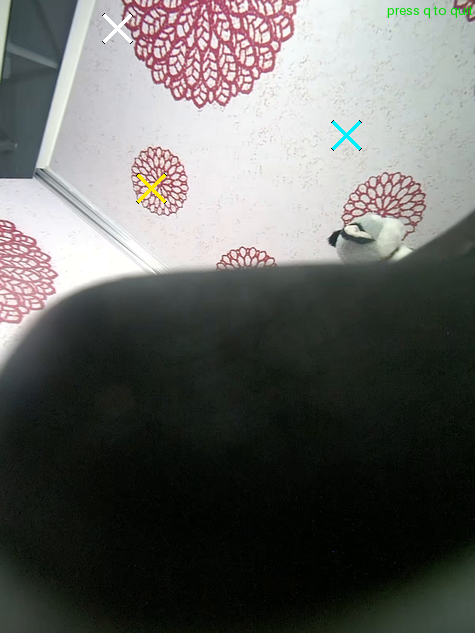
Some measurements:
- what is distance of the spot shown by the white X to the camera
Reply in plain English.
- Close to 606 mm.
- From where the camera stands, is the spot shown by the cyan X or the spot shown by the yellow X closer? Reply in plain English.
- The spot shown by the cyan X is the nearer one.
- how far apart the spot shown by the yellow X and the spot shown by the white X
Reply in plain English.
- Close to 307 mm.
